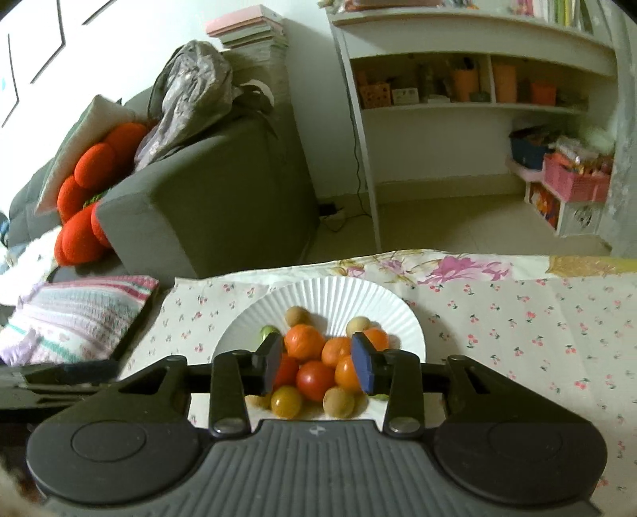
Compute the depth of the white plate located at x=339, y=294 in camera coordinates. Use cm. 33.7 centimetres
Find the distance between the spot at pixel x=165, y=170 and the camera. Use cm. 41.1 centimetres
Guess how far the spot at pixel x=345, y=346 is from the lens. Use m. 0.274 metres
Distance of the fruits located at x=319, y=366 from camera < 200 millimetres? no
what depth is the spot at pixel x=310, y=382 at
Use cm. 24.8 centimetres
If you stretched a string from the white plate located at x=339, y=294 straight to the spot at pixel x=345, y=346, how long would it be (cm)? 7.8 centimetres
